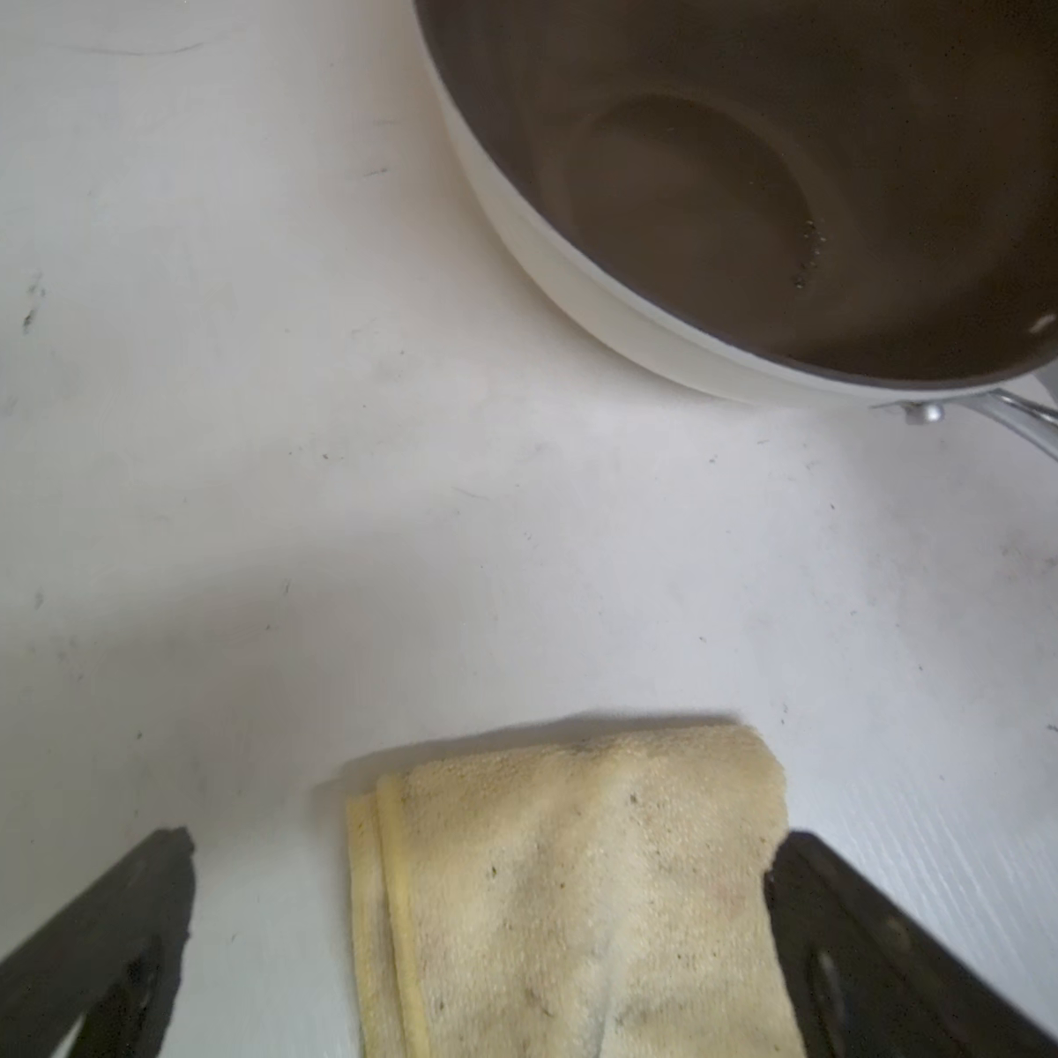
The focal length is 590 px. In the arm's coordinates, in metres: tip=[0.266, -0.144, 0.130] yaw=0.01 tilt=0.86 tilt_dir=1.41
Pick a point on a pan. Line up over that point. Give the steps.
Pan: at (823, 200)
Going straight down, the gripper lands at: (425, 815)
Error right in the image ~ 0.207 m
Error up in the image ~ 0.281 m
Image right, in the arm's axes = (cos(yaw), sin(yaw)) = (cos(0.01), sin(0.01)) = (1.000, 0.010)
Image up, in the arm's axes = (-sin(yaw), cos(yaw)) = (-0.010, 1.000)
Move = error right * image right + error up * image up = 0.207 * (1.000, 0.010) + 0.281 * (-0.010, 1.000) = (0.204, 0.283) m
New position = tip + move = (0.266, -0.144) + (0.204, 0.283) = (0.470, 0.139) m
Length of the move = sqrt(0.204**2 + 0.283**2) = 0.349 m
Already lined up (within 0.02 m)? 0.349 >= 0.02, so no
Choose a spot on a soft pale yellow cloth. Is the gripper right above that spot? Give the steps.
Soft pale yellow cloth: at (559, 916)
Going straight down, the gripper lands at: (425, 815)
Error right in the image ~ 0.042 m
Error up in the image ~ -0.026 m
Image right, in the arm's axes = (cos(yaw), sin(yaw)) = (cos(0.01), sin(0.01)) = (1.000, 0.010)
Image up, in the arm's axes = (-sin(yaw), cos(yaw)) = (-0.010, 1.000)
Move = error right * image right + error up * image up = 0.042 * (1.000, 0.010) + (-0.026) * (-0.010, 1.000) = (0.042, -0.026) m
New position = tip + move = (0.266, -0.144) + (0.042, -0.026) = (0.308, -0.170) m
Length of the move = sqrt(0.042**2 + (-0.026)**2) = 0.049 m
Lined up (within 0.02 m)? 0.049 >= 0.02, so no
